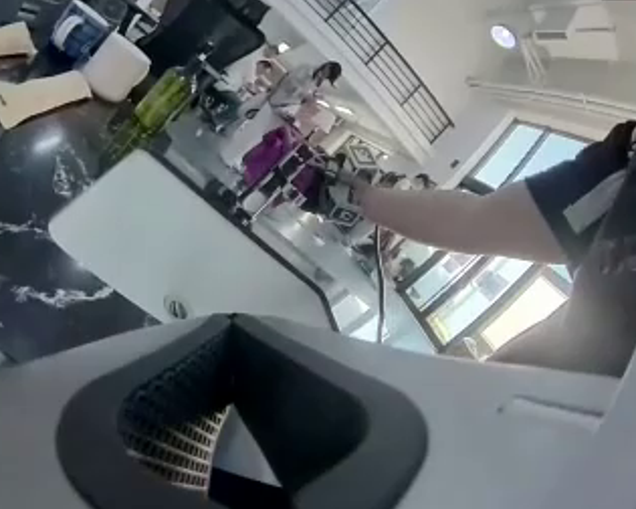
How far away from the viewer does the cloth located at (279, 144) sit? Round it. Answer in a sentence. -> From where the picture was taken, the cloth located at (279, 144) is about 55 centimetres away.
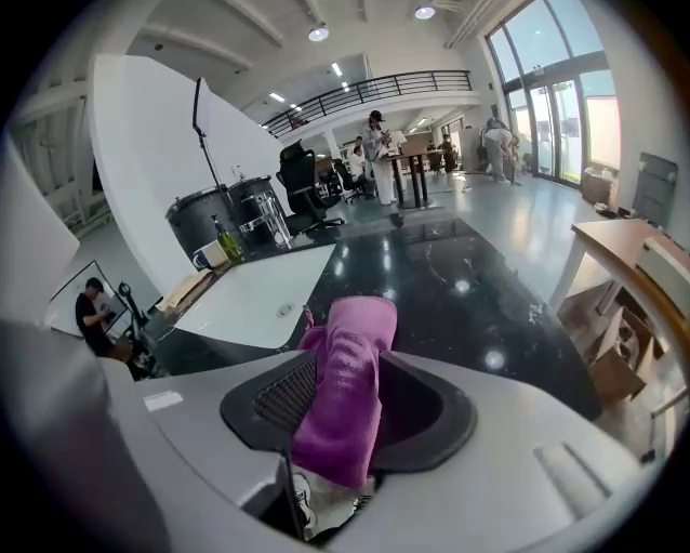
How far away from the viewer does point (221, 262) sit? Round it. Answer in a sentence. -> From where the picture was taken, point (221, 262) is about 58 centimetres away.
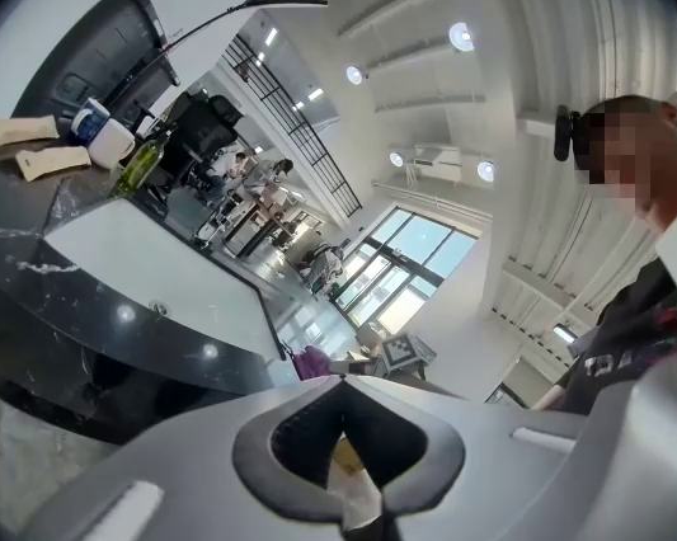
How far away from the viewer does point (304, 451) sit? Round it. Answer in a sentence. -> From where the picture was taken, point (304, 451) is about 6 centimetres away.
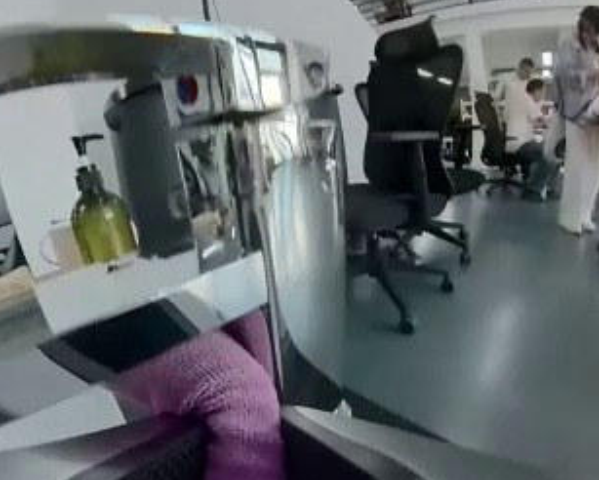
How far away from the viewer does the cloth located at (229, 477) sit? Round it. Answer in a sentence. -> From where the picture was taken, the cloth located at (229, 477) is about 9 centimetres away.
